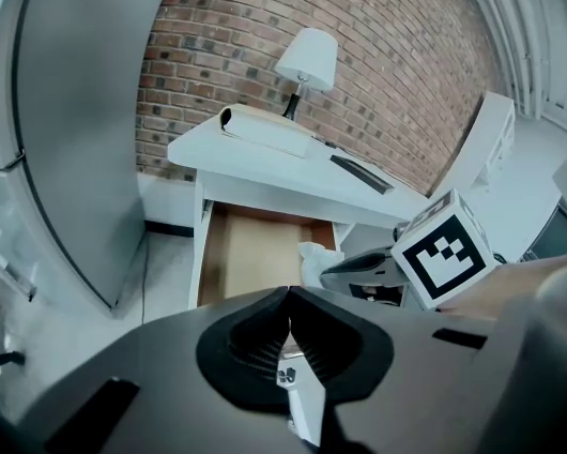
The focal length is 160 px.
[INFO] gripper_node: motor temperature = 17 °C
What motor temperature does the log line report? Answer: The log line reports a motor temperature of 17 °C.
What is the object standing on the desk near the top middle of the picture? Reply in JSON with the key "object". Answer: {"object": "lamp"}
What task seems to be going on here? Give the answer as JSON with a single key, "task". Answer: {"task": "putting a white item into an open drawer or taking it out"}
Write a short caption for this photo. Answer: A gripper's view of a white desk with an open drawer, set against a brick wall.
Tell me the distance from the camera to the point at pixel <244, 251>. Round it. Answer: 38cm.
